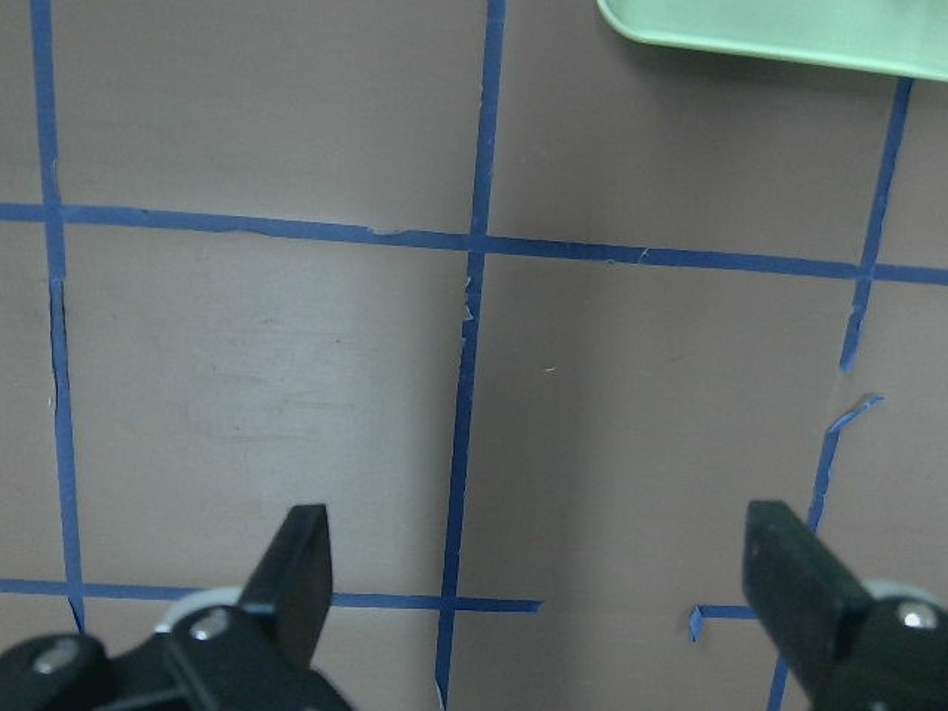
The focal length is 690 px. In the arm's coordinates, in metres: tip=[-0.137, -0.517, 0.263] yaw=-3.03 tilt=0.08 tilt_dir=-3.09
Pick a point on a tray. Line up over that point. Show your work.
Tray: pixel (770, 31)
Spot straight below the gripper: (479, 326)
Gap right in the picture: about 0.167 m
Gap up in the picture: about 0.162 m
Picture right, in the arm's axes = (cos(yaw), sin(yaw)) = (cos(-3.03), sin(-3.03)) = (-0.994, -0.111)
Picture up, in the arm's axes = (-sin(yaw), cos(yaw)) = (0.111, -0.994)
Move = gap right * picture right + gap up * picture up = 0.167 * (-0.994, -0.111) + 0.162 * (0.111, -0.994) = (-0.148, -0.180) m
Target = tip + move = (-0.137, -0.517) + (-0.148, -0.180) = (-0.285, -0.697) m
Distance to move = sqrt((-0.148)^2 + (-0.180)^2) = 0.233 m
Already lined up (within 0.02 m)? 0.233 >= 0.02, so no
